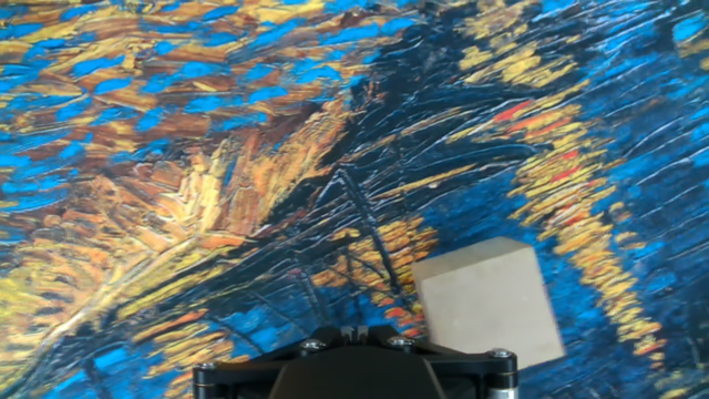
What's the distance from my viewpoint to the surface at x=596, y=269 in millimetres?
310
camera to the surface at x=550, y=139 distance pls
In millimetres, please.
308
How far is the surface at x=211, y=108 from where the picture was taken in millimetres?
309
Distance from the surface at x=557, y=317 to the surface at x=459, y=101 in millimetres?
146
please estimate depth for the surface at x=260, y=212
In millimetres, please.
311
